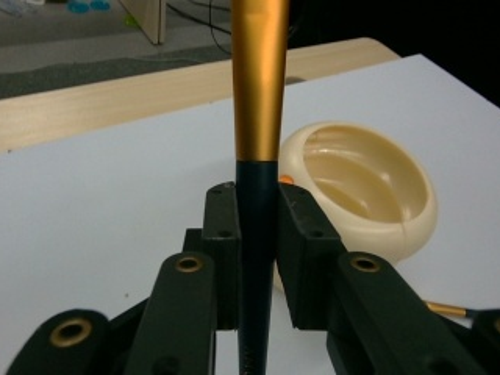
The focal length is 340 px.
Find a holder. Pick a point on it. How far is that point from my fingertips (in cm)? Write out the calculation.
Where the fingertips would meet: at (256, 210), depth ≈ 11.4 cm
Holder: at (357, 188), depth ≈ 24.3 cm
Forward = object depth - fingertip depth = 24.3 - 11.4 = 12.9 cm
Right of the fingertips ≈ 8.3 cm
Down from the fingertips ≈ -0.7 cm
Distance = sqrt(forward^2 + right^2 + down^2) = sqrt(12.9^2 + 8.3^2 + (-0.7)^2) = 15.4 cm
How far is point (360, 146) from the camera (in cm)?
23.3
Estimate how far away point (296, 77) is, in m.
0.473
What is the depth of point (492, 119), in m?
0.459
